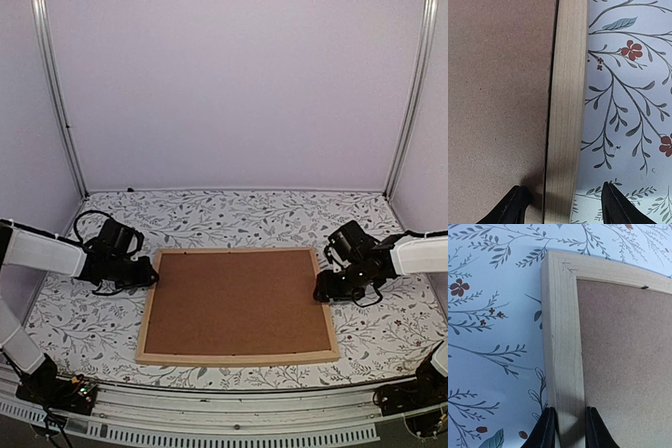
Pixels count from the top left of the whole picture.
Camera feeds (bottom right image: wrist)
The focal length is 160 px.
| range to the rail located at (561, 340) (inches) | 4 |
